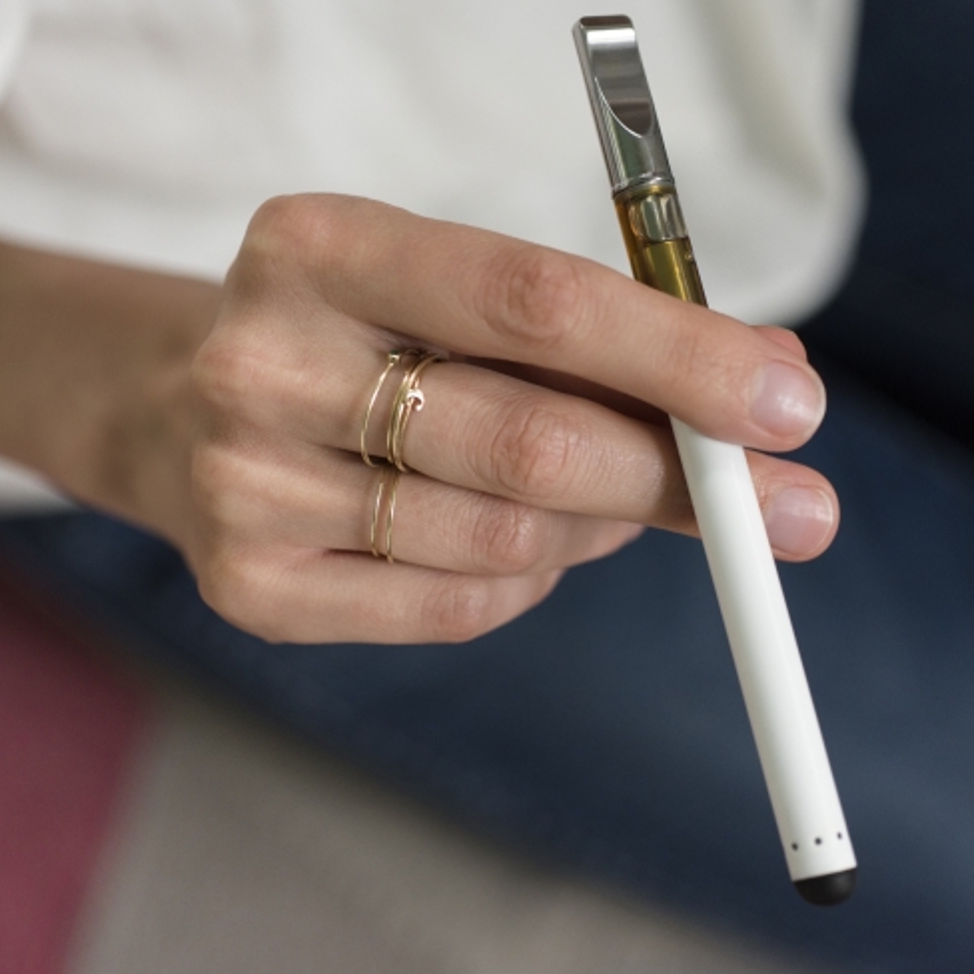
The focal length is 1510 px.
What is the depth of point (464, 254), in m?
0.217
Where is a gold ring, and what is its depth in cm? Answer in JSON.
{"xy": [408, 406], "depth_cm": 22.6}
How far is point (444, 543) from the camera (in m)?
0.235
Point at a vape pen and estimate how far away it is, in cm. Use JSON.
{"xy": [717, 480], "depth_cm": 21.8}
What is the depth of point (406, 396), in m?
0.226
